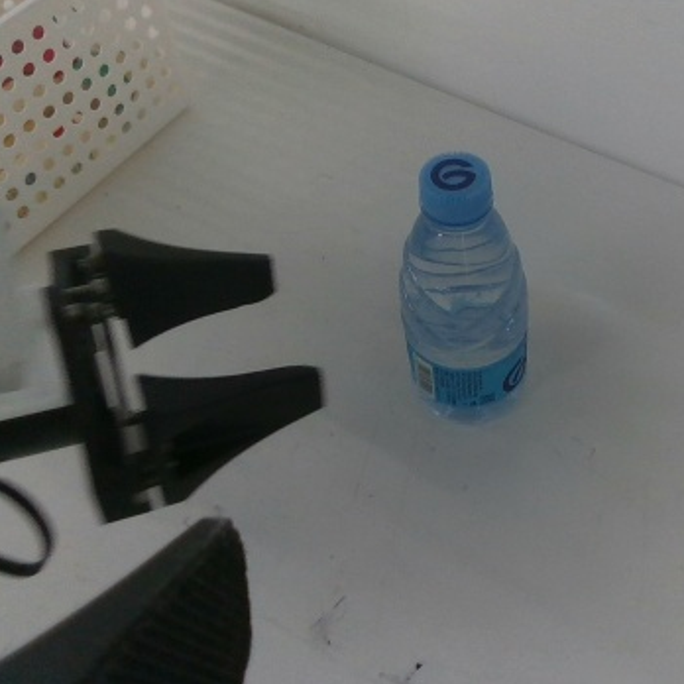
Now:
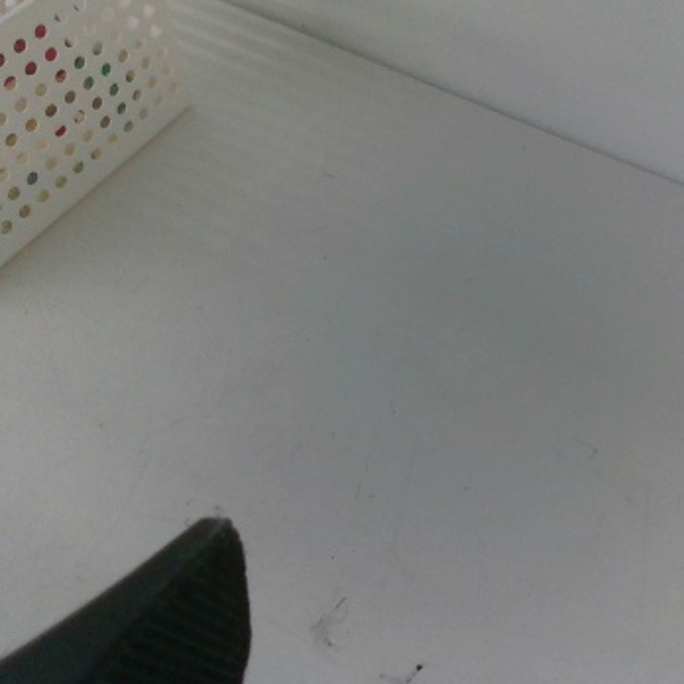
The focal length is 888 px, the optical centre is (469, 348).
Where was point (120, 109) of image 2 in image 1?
[118, 109]
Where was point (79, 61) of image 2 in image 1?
[77, 63]
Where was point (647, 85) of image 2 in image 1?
[645, 84]
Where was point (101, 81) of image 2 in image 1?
[99, 82]
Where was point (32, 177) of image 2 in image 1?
[30, 178]
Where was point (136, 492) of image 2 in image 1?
hidden
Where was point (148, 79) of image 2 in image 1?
[146, 80]
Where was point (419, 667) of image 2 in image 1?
[418, 665]
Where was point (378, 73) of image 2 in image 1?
[376, 74]
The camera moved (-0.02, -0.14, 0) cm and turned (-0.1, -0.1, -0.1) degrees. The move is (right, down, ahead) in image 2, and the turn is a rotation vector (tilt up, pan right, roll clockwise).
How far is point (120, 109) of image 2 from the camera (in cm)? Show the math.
Match in image 1: (118, 109)
Lens distortion: small
With the camera's turn undone = (118, 109) rotated by (0.1, 0.1, 0.1) degrees = (120, 107)
Disparity in y = 107 - 109 = -2 px, too small to triangulate
Estimated depth ≈ 59.4 cm
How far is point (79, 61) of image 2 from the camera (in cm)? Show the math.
Match in image 1: (77, 63)
Lens distortion: small
With the camera's turn undone = (77, 63) rotated by (0.1, 0.1, 0.1) degrees = (79, 61)
Disparity in x = 79 - 79 = 0 px, too small to triangulate
Estimated depth ≈ 54.8 cm
